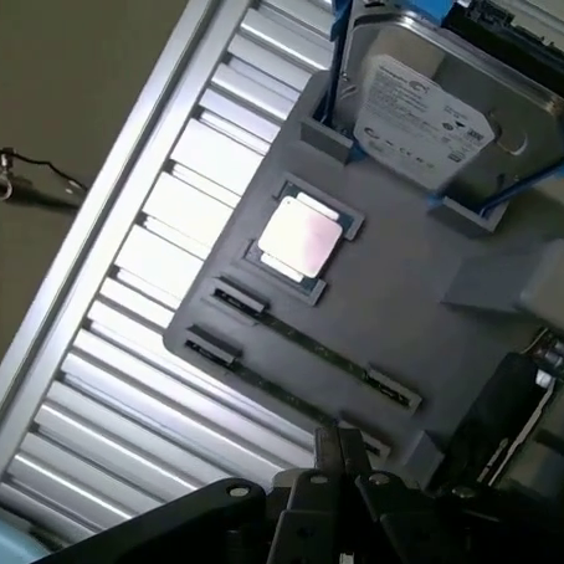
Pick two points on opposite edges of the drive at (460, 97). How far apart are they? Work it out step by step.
Actual size ≈ 9.7 cm
Endpoints: (349, 31), (563, 158)
Size in the image = √((563 − 349)² + (158 − 31)²) = 249 px
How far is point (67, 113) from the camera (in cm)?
117.9
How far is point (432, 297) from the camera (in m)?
0.313
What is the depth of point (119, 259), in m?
0.324
